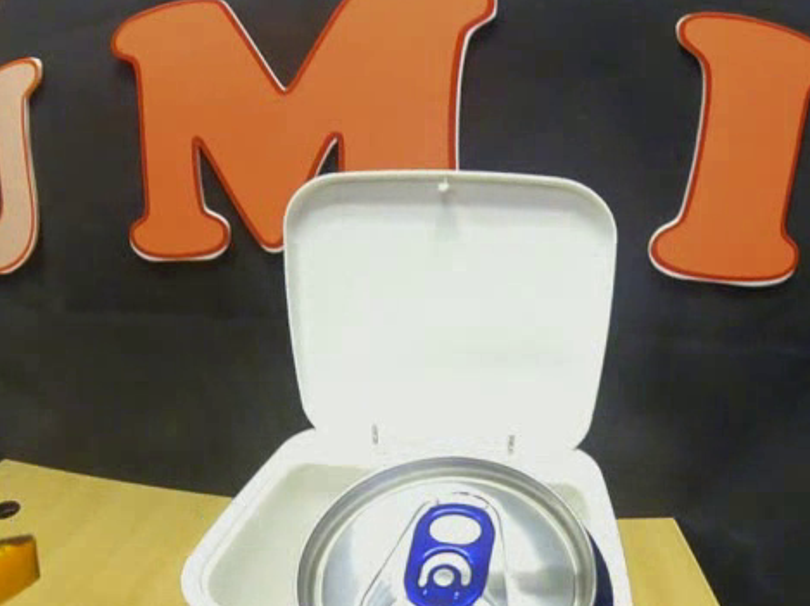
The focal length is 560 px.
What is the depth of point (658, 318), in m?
0.495
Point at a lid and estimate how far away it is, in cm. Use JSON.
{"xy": [448, 261], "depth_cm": 29.1}
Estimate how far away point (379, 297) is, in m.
0.307
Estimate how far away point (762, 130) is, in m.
0.384
